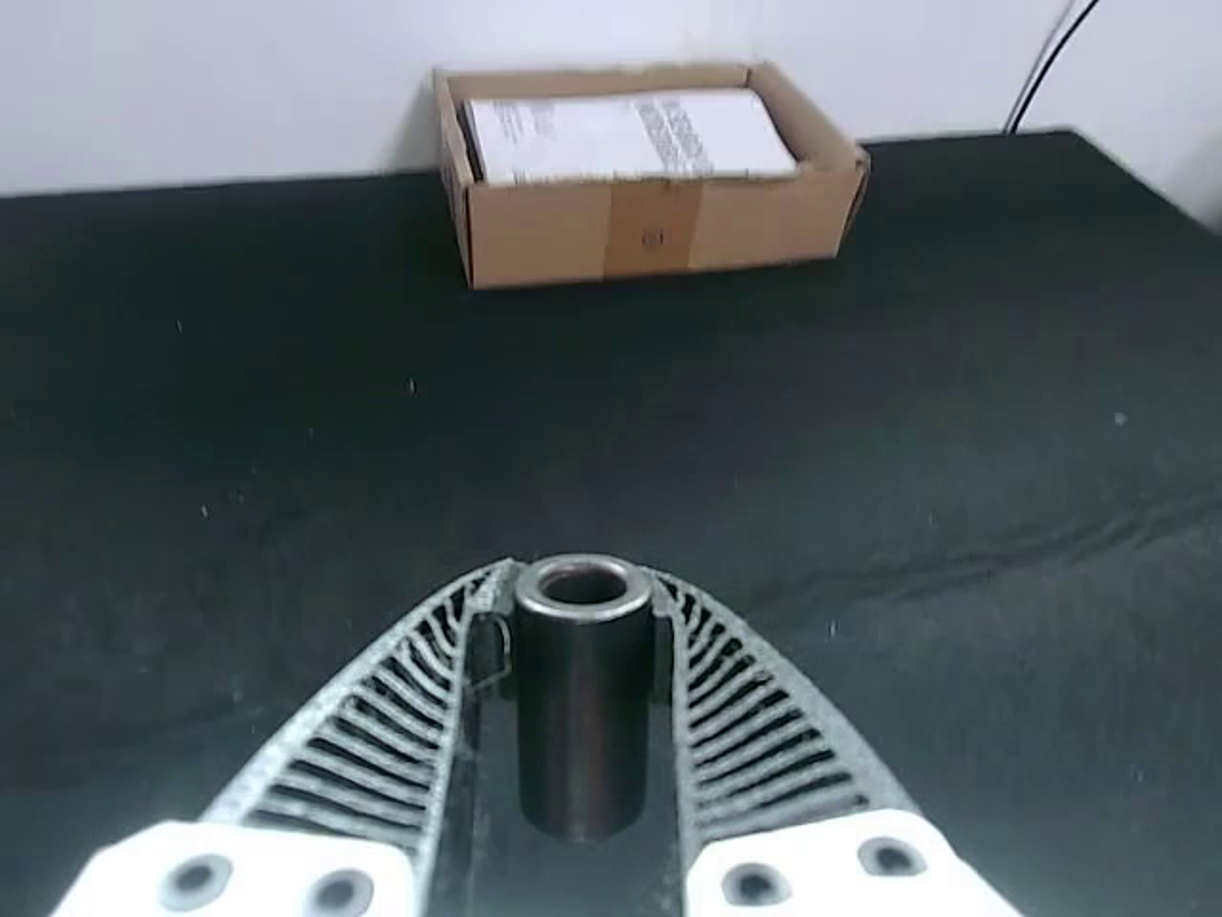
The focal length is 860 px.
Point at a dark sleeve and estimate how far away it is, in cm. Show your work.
Pixel: (583, 698)
Edge pixels: (583, 554), (583, 841)
Apparent size = 841 - 554 = 287 px
Real size ≈ 4.1 cm
Distance = focal length · real size / apparent size = 860 · 4.1 / 287 = 12.3 cm
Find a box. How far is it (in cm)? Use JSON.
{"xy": [640, 228], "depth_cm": 38.0}
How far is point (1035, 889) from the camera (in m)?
0.226
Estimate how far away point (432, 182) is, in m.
0.440
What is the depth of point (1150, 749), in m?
0.258
